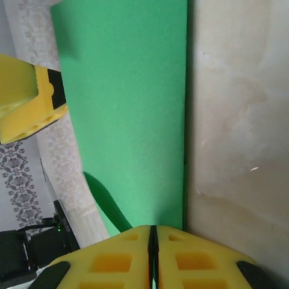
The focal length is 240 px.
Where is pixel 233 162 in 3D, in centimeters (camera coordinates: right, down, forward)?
(2.4, 0.5, 6.2)

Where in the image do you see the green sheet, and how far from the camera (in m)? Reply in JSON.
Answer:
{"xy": [129, 108], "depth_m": 0.092}

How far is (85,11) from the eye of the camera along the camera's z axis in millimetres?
99

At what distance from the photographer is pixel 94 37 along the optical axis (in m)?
0.099

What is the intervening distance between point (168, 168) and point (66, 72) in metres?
0.088

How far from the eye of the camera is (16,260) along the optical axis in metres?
0.393

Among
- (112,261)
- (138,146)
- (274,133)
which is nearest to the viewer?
(274,133)

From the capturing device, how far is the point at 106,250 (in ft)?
0.231

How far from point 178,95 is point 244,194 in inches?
1.33

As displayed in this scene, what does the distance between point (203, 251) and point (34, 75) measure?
3.81 inches

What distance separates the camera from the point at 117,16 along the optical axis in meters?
0.083

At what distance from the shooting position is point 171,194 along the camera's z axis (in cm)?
8.6

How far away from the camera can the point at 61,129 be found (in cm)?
27.1

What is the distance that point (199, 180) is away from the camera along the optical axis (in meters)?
0.076

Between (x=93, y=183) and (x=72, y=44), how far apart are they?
8.3 centimetres

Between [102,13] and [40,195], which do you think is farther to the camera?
[40,195]

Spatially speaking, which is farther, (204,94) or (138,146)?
(138,146)

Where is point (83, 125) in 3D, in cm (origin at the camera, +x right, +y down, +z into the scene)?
(-3.5, -1.1, 13.7)
